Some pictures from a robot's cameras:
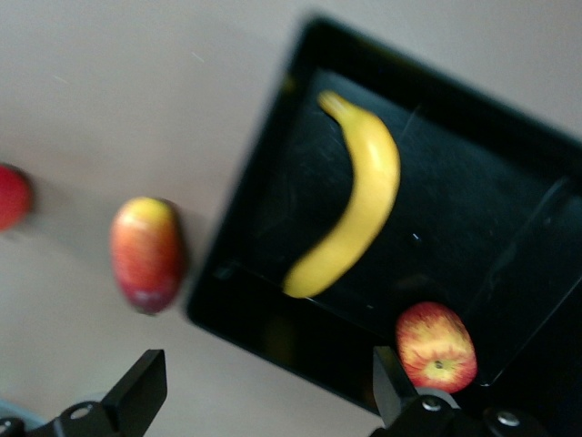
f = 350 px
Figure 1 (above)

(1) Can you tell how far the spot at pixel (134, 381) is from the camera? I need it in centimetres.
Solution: 12.2 cm
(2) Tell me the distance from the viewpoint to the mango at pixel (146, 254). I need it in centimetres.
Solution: 33.1 cm
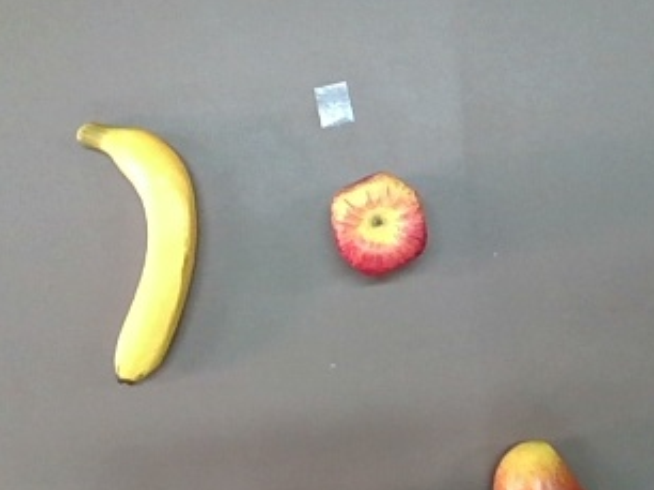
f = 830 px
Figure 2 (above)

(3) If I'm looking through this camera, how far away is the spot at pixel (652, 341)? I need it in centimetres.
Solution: 60.7 cm
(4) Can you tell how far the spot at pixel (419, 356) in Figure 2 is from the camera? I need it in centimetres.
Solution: 61.3 cm
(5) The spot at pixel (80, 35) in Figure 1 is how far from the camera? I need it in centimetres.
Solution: 33.1 cm
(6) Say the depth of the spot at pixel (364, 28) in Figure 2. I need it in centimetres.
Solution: 61.1 cm
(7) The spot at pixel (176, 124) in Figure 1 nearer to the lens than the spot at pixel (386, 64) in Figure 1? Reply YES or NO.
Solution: NO
